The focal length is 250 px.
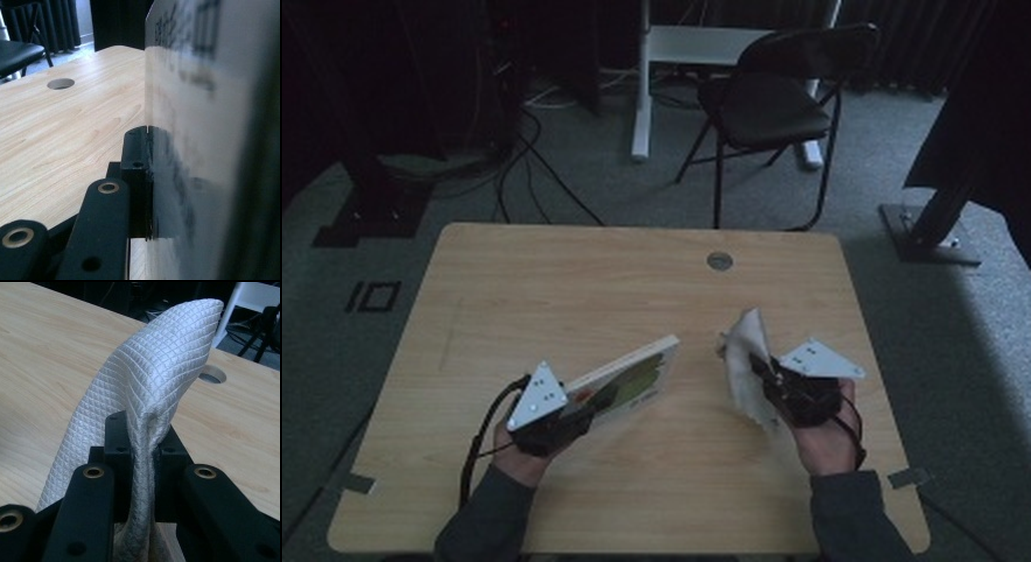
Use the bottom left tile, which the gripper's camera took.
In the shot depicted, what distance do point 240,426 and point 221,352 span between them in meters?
0.18

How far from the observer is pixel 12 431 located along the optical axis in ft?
0.86

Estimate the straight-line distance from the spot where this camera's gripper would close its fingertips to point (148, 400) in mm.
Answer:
30

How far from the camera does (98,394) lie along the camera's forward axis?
12.6cm

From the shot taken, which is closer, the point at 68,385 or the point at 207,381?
the point at 68,385

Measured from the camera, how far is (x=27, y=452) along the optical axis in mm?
247

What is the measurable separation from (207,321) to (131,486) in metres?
0.07

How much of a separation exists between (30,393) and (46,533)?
0.28 meters

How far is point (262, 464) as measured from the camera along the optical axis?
0.960 feet

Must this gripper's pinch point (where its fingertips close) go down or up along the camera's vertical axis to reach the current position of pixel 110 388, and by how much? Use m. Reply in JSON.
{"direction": "up", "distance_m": 0.022}

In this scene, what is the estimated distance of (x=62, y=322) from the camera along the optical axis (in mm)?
450

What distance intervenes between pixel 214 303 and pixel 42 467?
8.05 inches

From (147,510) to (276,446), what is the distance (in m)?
0.28

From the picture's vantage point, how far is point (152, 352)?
0.311 ft

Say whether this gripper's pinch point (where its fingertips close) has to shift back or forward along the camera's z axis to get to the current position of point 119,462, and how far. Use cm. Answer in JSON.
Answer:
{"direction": "back", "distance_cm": 3.4}

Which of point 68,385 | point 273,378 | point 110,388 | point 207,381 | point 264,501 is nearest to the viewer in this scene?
point 110,388

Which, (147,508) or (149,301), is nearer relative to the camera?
(147,508)

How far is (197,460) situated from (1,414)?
0.23 meters

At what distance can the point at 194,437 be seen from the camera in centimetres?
30.3

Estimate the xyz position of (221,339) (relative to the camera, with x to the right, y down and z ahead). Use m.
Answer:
(0.544, -0.560, 1.795)

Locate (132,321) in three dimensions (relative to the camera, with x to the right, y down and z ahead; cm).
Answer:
(-1.6, -19.7, 49.6)

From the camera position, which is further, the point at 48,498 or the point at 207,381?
the point at 207,381

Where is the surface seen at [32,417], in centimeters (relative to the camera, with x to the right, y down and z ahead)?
(-12.4, -0.5, 28.0)

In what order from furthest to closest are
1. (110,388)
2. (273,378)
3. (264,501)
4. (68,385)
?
(273,378) → (68,385) → (264,501) → (110,388)

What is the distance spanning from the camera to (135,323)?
490 mm

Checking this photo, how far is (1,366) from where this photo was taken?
335mm

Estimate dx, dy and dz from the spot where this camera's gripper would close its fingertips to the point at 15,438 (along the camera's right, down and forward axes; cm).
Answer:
(-12.7, 1.2, 14.4)
